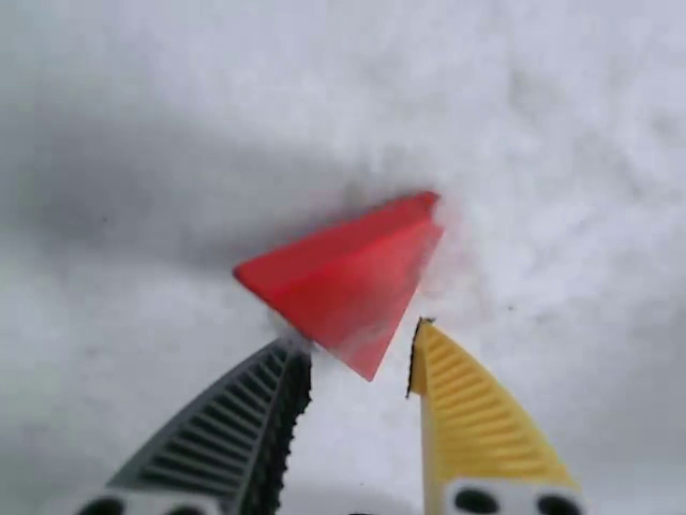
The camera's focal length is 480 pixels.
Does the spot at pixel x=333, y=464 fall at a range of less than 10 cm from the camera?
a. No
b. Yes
a
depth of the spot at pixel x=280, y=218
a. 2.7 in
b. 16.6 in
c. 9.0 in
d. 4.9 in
d
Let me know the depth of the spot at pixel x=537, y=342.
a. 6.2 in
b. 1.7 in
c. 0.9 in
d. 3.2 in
a
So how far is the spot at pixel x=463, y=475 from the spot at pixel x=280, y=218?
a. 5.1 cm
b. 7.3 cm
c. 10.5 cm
b
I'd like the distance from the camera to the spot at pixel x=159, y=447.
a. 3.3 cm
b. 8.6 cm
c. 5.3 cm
b
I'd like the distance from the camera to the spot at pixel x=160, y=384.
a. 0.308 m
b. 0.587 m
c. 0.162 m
c
